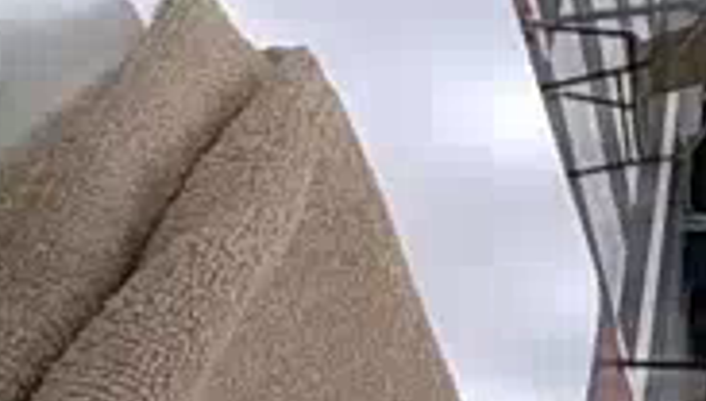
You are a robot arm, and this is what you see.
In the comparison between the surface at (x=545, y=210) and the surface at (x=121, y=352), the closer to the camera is the surface at (x=121, y=352).
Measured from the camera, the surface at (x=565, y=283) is 27 inches away.
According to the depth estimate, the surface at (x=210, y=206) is 7 inches from the camera.
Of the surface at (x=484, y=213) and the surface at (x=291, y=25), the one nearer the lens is the surface at (x=291, y=25).
